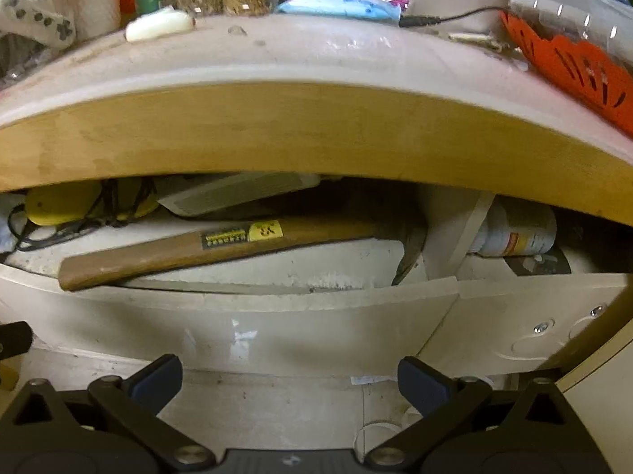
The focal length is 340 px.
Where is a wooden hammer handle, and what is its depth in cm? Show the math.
Pixel: (199, 248)
Edges: (218, 229), (224, 260)
Span in the image = sqrt((224 - 218)^2 + (260 - 229)^2) = 32 px
Actual span ≈ 2.2 cm
Depth = focal length * actual span / span in the image = 340 * 2.2 / 32 = 23.4 cm
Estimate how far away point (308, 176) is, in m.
0.22
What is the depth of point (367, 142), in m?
0.12
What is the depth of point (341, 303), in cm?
20.5
